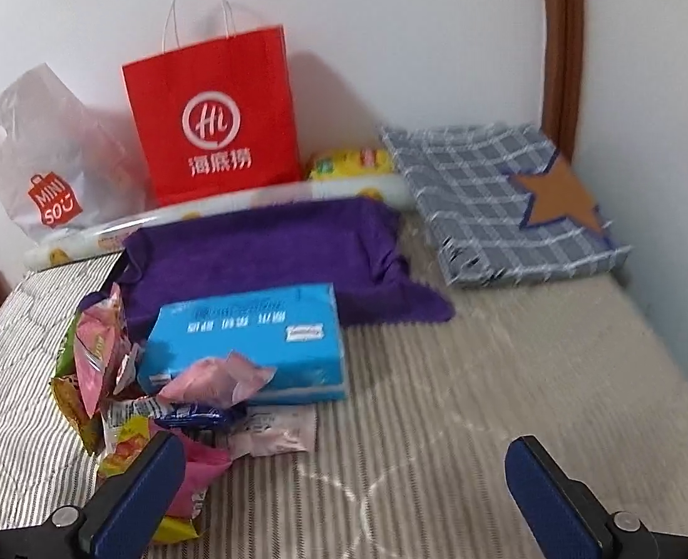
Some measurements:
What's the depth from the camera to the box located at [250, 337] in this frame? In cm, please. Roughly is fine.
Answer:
27 centimeters
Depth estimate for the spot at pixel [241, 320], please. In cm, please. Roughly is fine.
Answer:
29 centimeters
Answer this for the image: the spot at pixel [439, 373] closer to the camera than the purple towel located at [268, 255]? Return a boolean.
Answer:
True
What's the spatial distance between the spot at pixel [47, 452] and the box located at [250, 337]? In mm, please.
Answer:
229 millimeters
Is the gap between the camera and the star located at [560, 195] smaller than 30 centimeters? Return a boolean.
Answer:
False
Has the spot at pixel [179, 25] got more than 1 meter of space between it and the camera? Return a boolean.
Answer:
False
